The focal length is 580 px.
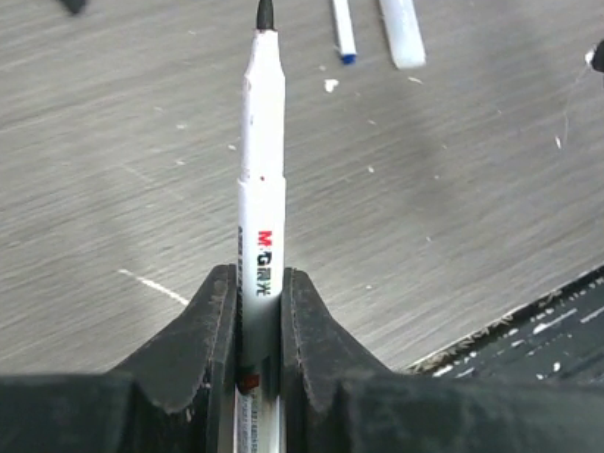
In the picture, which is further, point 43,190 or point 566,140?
point 566,140

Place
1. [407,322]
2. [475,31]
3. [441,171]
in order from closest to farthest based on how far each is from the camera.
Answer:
[407,322]
[441,171]
[475,31]

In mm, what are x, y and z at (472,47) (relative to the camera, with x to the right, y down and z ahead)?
(125, -132, 432)

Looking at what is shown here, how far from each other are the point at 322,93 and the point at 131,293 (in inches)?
7.05

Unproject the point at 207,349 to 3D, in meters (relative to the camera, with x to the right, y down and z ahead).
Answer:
(-0.015, 0.020, 0.092)

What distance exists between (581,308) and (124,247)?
32.4cm

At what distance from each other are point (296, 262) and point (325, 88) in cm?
11.9

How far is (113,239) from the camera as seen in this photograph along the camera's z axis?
32.7 centimetres

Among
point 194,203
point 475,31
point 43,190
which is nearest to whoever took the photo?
point 43,190

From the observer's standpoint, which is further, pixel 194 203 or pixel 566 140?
pixel 566 140

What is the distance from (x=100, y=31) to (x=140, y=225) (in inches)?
4.80

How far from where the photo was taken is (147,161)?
340 millimetres

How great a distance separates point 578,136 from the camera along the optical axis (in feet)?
1.485

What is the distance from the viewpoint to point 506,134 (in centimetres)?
43.0

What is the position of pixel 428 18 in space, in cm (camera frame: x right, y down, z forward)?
(9.1, -15.2, 42.3)

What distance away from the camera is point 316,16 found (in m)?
0.392

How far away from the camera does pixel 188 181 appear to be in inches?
13.63

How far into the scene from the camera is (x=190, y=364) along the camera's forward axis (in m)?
0.084

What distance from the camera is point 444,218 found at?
0.402m

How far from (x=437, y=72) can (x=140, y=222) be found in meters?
0.236

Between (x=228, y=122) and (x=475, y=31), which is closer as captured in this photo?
(x=228, y=122)

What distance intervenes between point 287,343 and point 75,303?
0.251 meters

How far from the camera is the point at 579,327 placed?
426 millimetres
